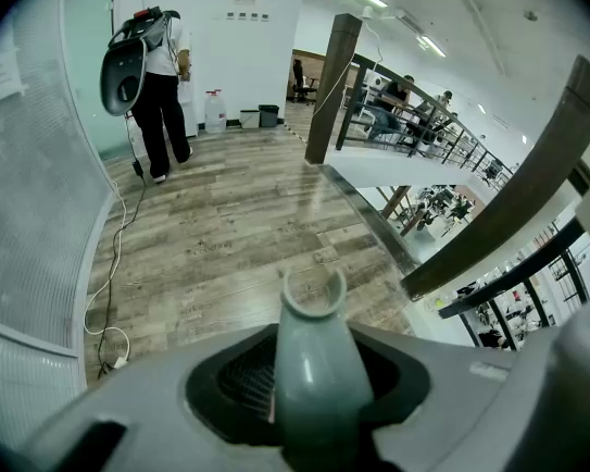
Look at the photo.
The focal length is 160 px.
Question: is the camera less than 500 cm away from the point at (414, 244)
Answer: Yes.

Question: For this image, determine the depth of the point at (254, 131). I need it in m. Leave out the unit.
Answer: 2.139

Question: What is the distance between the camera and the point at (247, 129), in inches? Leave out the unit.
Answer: 84.6

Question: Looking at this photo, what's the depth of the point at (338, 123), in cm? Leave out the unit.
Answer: 278.0

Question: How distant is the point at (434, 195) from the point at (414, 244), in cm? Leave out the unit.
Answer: 306.1

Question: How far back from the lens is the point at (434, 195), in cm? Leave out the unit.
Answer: 486.9

